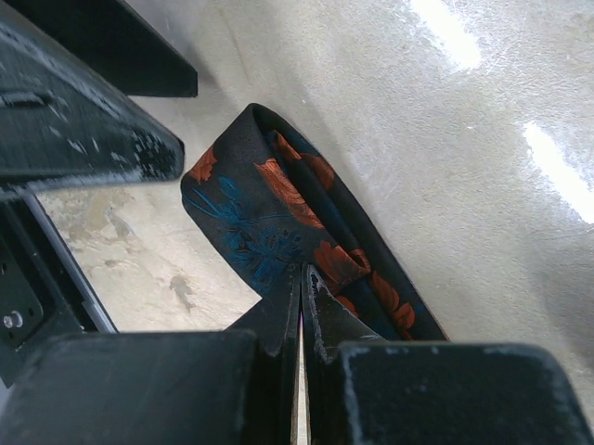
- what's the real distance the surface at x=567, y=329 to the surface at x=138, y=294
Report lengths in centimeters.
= 22.5
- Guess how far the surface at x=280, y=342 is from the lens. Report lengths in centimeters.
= 7.4
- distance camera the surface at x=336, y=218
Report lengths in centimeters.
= 15.2
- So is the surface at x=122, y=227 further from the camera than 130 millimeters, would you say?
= yes
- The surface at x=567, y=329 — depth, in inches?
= 5.3
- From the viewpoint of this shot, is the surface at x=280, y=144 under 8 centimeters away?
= no
